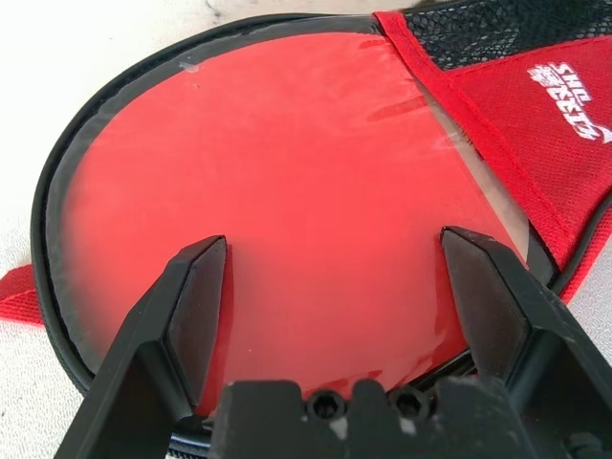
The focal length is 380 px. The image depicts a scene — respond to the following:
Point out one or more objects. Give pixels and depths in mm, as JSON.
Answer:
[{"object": "ping-pong paddle", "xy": [287, 191], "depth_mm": 138}]

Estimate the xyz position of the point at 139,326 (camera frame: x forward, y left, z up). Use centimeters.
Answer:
(7.9, 3.5, -2.0)

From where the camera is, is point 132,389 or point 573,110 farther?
point 573,110

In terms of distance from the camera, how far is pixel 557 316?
0.074m

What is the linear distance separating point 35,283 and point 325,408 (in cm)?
11.0

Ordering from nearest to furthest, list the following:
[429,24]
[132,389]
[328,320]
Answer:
1. [132,389]
2. [328,320]
3. [429,24]

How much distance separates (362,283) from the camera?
12.1 cm

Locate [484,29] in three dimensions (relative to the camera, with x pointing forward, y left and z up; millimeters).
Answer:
(166, -78, 90)

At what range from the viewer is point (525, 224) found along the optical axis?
5.03 inches

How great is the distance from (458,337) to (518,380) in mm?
32

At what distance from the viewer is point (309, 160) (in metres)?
0.144

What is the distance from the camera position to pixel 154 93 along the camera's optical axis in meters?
0.163

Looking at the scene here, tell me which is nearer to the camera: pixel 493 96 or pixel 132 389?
pixel 132 389

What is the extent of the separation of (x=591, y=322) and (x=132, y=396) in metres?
0.142

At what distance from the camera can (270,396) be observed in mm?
64

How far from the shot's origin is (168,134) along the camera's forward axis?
0.502 feet

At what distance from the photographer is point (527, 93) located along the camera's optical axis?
14.4 centimetres

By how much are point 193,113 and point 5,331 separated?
0.352 ft
